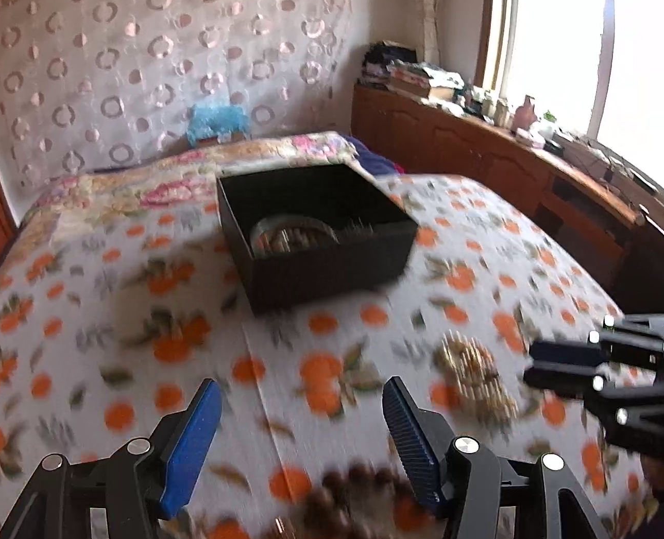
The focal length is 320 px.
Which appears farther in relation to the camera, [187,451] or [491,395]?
[491,395]

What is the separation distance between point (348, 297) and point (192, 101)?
195.2 cm

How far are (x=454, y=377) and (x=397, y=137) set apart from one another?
1.892 metres

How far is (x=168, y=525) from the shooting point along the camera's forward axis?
0.332 ft

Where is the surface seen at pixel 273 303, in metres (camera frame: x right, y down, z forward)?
(-0.039, 0.023, 0.210)

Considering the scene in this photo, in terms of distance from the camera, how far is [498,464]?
61 mm

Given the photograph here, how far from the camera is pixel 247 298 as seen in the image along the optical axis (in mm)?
228

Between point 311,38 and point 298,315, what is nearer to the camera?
point 298,315

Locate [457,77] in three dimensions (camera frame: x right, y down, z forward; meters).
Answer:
(0.757, -1.144, 1.516)

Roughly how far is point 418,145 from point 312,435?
5.954 feet

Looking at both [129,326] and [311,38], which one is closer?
[129,326]

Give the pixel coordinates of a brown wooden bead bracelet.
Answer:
(355,504)

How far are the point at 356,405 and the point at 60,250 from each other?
13.10 inches

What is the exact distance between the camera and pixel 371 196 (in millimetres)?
274

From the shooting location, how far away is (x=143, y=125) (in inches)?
60.46

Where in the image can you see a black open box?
(318, 233)

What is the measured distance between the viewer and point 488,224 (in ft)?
1.221

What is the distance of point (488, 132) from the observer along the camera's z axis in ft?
4.116

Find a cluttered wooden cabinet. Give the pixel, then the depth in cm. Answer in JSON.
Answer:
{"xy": [509, 158], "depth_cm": 119.6}

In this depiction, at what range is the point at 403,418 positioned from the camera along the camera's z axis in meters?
0.088
